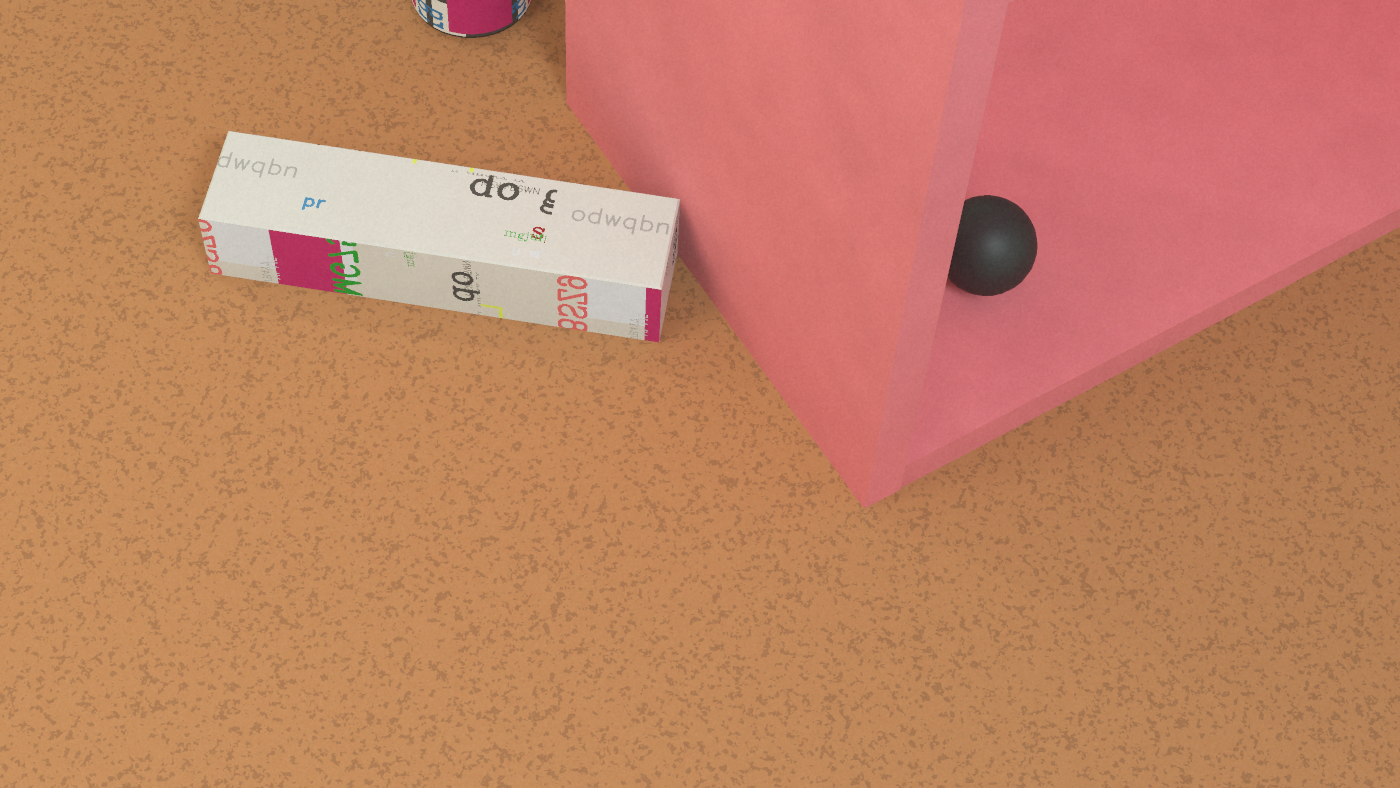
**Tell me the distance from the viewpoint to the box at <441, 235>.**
91.7 cm

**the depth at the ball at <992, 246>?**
90.7 cm

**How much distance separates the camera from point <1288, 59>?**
101.2 cm

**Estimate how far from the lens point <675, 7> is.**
85.0 cm

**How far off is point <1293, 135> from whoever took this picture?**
98.9 cm

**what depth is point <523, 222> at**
92.2 cm

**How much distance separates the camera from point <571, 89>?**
99.1 cm

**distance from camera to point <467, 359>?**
93.2 cm

